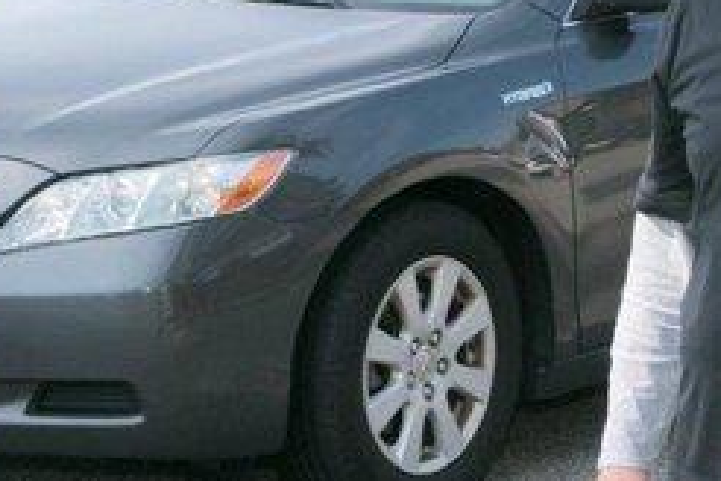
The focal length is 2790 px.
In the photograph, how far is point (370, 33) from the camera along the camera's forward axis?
6.14m

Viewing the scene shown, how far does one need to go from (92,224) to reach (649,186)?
2380 mm

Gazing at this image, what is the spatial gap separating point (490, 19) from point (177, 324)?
3.79 feet

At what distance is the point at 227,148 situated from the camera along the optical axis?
5.61 metres

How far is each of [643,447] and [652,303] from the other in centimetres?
17

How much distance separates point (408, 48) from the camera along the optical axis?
6.05m

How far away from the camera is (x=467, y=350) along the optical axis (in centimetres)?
599

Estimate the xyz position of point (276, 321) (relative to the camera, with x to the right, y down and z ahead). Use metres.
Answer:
(-0.17, 0.16, 5.60)

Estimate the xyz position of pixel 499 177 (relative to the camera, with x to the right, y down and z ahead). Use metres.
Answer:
(0.30, -0.13, 5.96)

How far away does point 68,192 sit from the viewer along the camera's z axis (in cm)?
555

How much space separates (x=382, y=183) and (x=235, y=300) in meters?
0.43

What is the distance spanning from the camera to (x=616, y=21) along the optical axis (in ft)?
20.7

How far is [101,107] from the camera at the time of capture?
18.9ft

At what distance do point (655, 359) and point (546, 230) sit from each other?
276 centimetres

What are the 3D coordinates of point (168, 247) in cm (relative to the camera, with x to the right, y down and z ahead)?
(-37, 1, 547)

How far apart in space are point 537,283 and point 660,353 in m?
2.80

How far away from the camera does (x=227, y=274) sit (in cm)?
552

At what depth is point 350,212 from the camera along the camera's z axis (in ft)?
18.6
